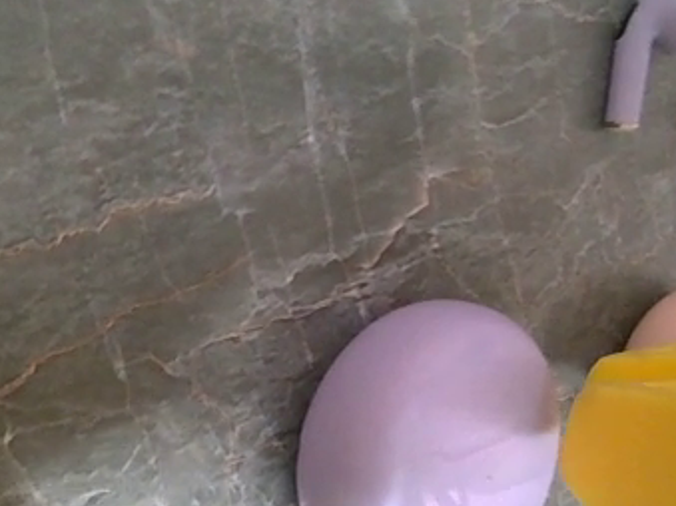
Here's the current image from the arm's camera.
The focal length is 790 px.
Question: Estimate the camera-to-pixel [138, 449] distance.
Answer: around 4.1 inches

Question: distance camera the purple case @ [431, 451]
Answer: around 4.4 inches

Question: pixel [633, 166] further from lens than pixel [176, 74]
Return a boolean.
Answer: true

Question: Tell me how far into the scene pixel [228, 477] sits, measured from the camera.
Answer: around 4.5 inches

